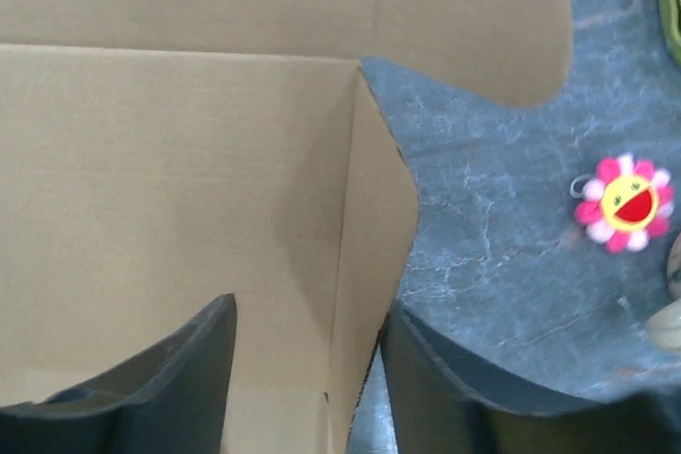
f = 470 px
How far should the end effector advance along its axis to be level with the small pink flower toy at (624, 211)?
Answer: 13.9 centimeters
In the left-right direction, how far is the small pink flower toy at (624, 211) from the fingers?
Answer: right: 21.9 centimeters
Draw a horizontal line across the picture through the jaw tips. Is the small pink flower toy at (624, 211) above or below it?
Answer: above
